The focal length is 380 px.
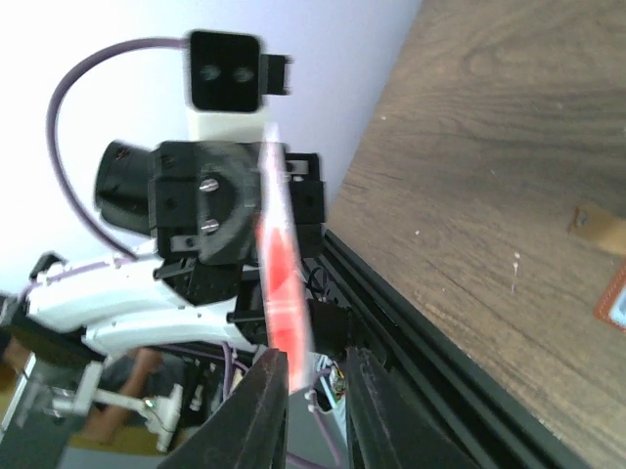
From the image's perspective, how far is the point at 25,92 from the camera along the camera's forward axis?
1.931 feet

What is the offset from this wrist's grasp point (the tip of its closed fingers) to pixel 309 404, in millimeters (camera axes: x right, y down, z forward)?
(-4, 188, 402)

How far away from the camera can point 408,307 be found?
0.405 metres

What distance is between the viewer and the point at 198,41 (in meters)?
0.201

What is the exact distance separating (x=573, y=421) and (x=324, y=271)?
16.33 inches

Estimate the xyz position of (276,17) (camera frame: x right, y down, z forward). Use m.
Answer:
(-0.059, -0.371, 0.645)

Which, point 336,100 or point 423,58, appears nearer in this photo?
point 423,58

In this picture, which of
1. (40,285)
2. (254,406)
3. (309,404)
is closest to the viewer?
(254,406)

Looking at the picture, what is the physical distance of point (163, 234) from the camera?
0.222 m

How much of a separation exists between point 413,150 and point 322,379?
1.083 feet

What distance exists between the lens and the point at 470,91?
16.86 inches

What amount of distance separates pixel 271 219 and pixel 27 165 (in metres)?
0.661

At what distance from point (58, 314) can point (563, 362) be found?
46.4 centimetres

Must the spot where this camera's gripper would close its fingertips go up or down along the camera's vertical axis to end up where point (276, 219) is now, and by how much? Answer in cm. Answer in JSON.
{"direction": "up", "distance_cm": 4.0}

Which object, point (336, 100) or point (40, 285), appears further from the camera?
point (336, 100)

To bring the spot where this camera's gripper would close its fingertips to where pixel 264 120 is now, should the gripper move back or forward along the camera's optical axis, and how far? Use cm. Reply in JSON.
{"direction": "forward", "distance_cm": 13.0}

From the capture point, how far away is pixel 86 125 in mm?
621

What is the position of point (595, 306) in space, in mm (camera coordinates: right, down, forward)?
(179, 45, 238)

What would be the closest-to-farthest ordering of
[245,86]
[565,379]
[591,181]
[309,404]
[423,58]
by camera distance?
1. [245,86]
2. [565,379]
3. [591,181]
4. [309,404]
5. [423,58]

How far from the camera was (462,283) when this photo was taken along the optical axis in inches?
13.62

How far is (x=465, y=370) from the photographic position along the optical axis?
312 mm

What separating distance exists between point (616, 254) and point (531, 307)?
6.5cm

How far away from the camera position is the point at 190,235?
0.746 ft

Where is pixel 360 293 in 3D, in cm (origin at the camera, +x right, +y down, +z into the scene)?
(6.4, 7.7, 49.9)

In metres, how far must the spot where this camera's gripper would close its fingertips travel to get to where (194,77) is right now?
0.176

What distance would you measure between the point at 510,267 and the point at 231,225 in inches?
9.24

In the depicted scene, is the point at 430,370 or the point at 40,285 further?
the point at 40,285
